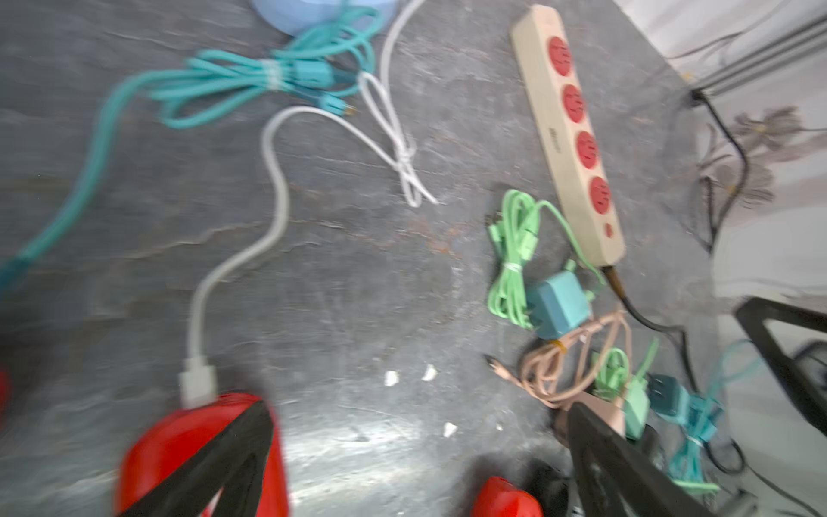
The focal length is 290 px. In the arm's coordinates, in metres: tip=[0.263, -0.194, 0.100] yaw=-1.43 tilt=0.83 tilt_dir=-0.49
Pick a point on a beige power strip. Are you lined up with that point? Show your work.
Beige power strip: pixel (541, 47)
Going straight down, the gripper lands at: (339, 371)
Offset right in the image ~ 0.170 m
Offset up in the image ~ 0.260 m
Image right, in the arm's axes = (cos(yaw), sin(yaw)) = (cos(-1.43), sin(-1.43)) = (0.140, -0.990)
Image up, in the arm's axes = (-sin(yaw), cos(yaw)) = (0.990, 0.140)
Move = offset right * image right + offset up * image up = 0.170 * (0.140, -0.990) + 0.260 * (0.990, 0.140) = (0.281, -0.132) m
Target = tip + move = (0.263, -0.194) + (0.281, -0.132) = (0.544, -0.326) m
Length of the move = sqrt(0.281**2 + (-0.132)**2) = 0.310 m
Lined up (within 0.02 m)? 0.310 >= 0.02, so no
